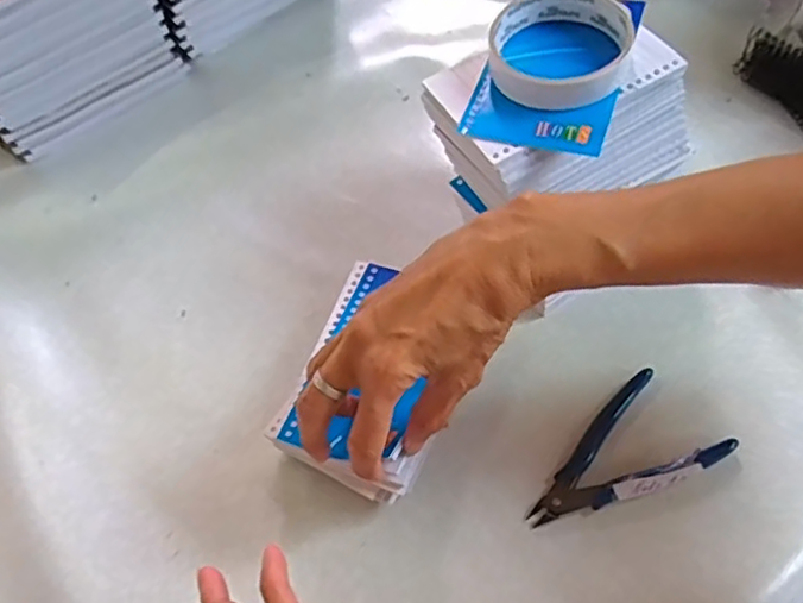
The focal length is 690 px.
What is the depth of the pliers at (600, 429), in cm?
40.4
